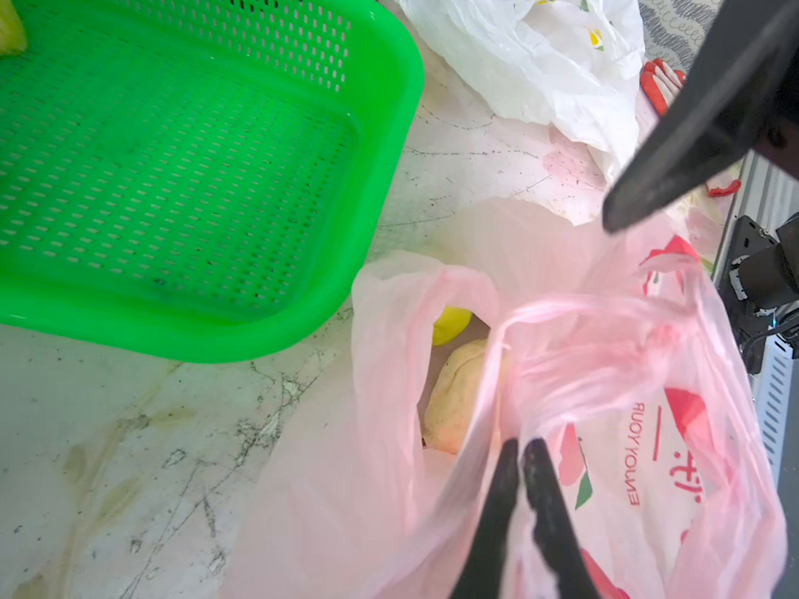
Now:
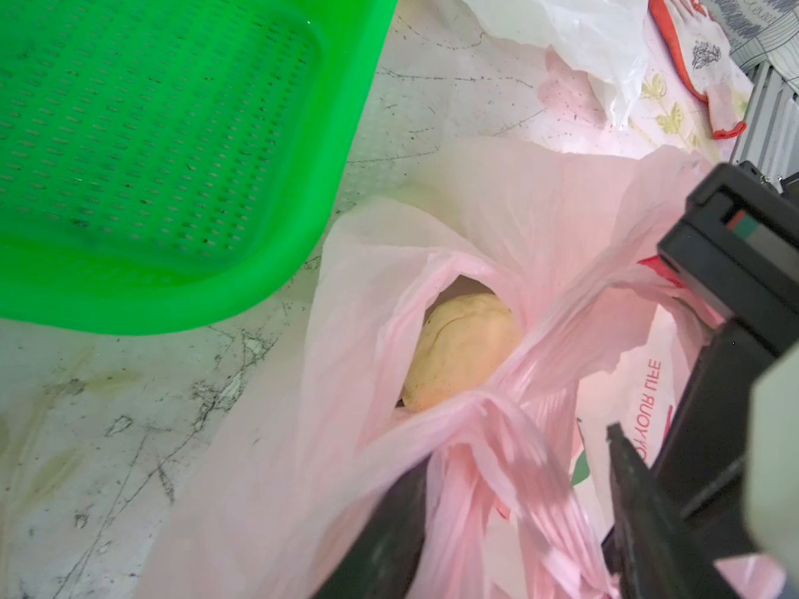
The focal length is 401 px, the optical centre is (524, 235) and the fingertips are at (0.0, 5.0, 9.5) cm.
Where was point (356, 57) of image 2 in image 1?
[387, 140]
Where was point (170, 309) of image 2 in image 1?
[235, 343]
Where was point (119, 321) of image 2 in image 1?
[192, 352]
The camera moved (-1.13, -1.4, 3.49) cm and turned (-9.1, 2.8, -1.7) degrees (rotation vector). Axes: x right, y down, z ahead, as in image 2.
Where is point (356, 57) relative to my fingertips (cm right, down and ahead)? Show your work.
In image 1: (387, 140)
Lens distortion: small
Corrected for the turn = (387, 140) rotated by (9.1, -2.8, 1.7) degrees = (361, 62)
Shift in x = 361 - 356 = 5 px, too small to triangulate
Depth: about 22.1 cm
Right of the camera: about -9.3 cm
Down from the camera: about -9.2 cm
From the fingertips = (right, down, depth) - fingertips = (-9.3, -9.2, 22.1) - (0.0, 5.0, 9.5) = (-9.3, -14.2, 12.6) cm
Would closing now pinch that exact spot? no
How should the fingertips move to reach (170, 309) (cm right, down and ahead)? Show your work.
In image 1: (235, 343)
Lens distortion: small
Corrected for the turn = (235, 343) rotated by (9.1, -2.8, 1.7) degrees = (211, 271)
Shift in x = 211 - 170 = 41 px
Pixels from centre = 211 - 524 = -313 px
Depth = (focal length * move right - pixels from centre * move ahead) / shift = (401 * (-1.13) - (-313) * 3.49) / 41 = (-453.13 - (-1092.37)) / 41 = 639.24 / 41 = 15.6 cm
Right of the camera: about -13.8 cm
Down from the camera: about 2.7 cm
From the fingertips = (right, down, depth) - fingertips = (-13.8, 2.7, 15.6) - (0.0, 5.0, 9.5) = (-13.8, -2.3, 6.1) cm
Would closing now pinch that exact spot? no
